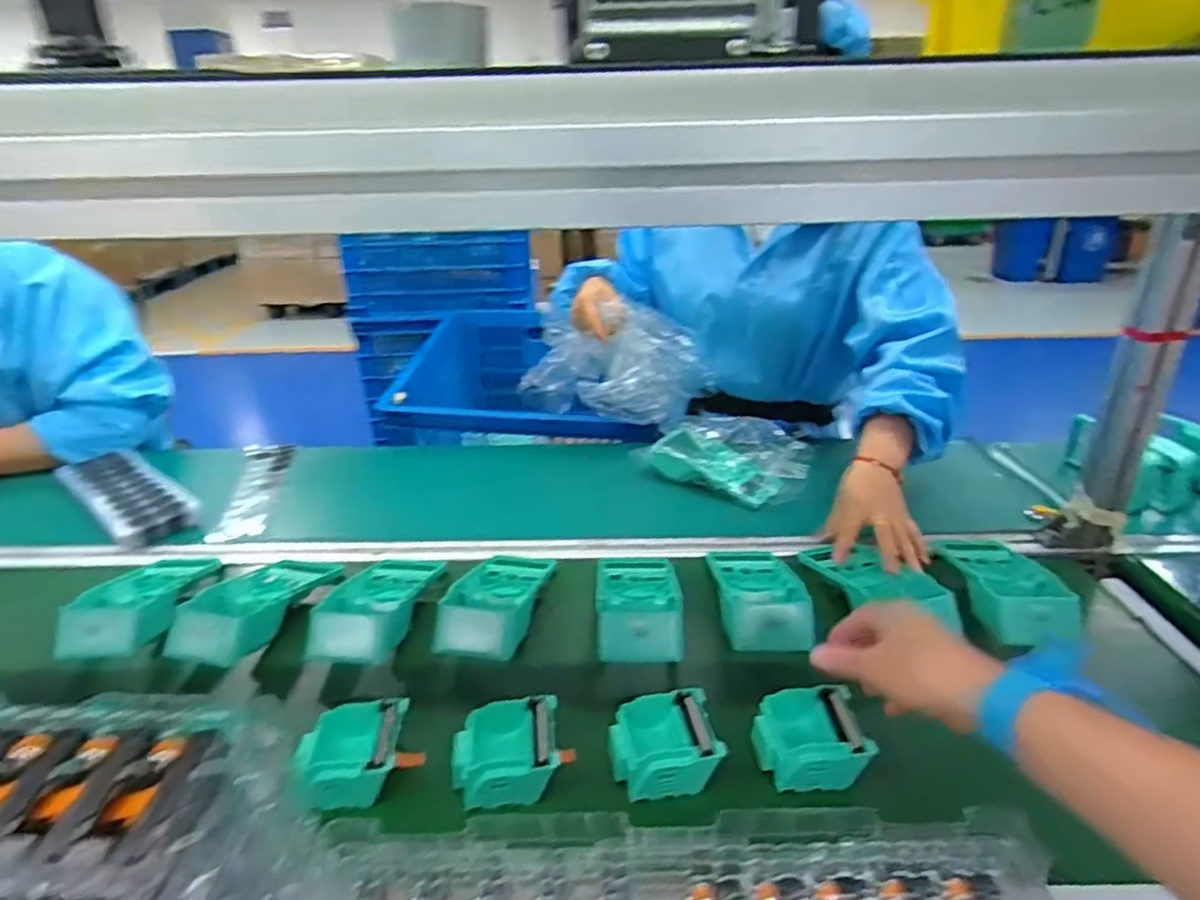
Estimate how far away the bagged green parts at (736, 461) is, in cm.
102.8
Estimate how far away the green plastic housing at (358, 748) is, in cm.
56.8
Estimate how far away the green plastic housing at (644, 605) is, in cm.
76.2
